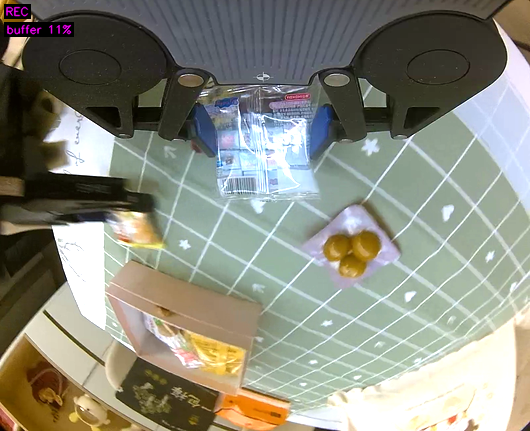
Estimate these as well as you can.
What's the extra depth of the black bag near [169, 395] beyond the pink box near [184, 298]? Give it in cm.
about 14.8 cm

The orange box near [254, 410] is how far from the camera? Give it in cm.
about 41.8 cm

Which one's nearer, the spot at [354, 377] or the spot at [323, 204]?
the spot at [323, 204]

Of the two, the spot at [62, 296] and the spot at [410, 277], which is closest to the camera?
the spot at [410, 277]

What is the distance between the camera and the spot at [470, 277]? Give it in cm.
about 21.1 cm

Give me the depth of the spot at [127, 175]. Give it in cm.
about 25.0 cm

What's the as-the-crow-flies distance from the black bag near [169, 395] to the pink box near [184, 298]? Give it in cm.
about 37.4 cm

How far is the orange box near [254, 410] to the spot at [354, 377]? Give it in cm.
about 24.1 cm

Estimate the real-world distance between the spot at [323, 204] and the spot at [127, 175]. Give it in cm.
about 21.3 cm

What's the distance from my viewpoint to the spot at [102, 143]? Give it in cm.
about 23.7 cm

